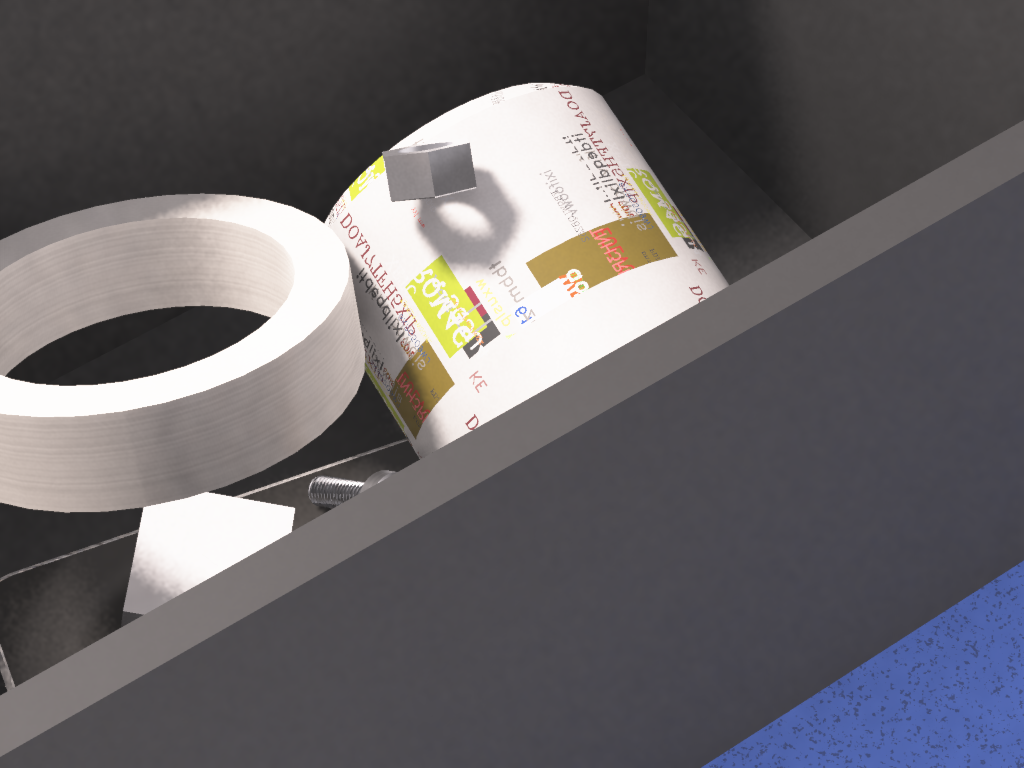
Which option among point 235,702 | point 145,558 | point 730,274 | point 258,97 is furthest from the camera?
point 730,274

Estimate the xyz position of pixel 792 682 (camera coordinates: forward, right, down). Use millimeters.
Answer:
(605, 67, 71)

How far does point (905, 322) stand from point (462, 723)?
0.395 feet

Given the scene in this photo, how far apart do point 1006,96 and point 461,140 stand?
130mm

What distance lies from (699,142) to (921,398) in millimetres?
203

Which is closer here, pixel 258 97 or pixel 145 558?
pixel 145 558

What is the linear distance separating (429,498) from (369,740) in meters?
0.07

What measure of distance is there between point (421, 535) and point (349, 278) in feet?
0.42

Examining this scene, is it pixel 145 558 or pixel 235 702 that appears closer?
pixel 235 702

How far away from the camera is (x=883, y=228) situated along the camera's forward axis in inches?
19.13

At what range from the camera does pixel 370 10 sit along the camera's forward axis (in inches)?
25.53

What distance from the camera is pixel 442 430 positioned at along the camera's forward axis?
57.7cm

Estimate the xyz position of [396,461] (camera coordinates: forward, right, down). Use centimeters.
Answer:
(64.8, -3.0, 2.0)

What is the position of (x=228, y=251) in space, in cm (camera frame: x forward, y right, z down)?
(60.0, -6.7, -3.1)

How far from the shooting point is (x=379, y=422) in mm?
665

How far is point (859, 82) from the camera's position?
0.64m

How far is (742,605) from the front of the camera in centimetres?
55.6

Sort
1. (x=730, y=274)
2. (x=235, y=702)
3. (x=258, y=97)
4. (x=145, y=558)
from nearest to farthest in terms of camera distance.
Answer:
(x=235, y=702), (x=145, y=558), (x=258, y=97), (x=730, y=274)

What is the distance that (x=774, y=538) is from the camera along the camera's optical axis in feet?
1.78

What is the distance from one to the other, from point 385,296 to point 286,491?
0.08 meters

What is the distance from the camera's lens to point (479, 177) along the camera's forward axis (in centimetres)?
57.4

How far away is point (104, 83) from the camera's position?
1.996ft
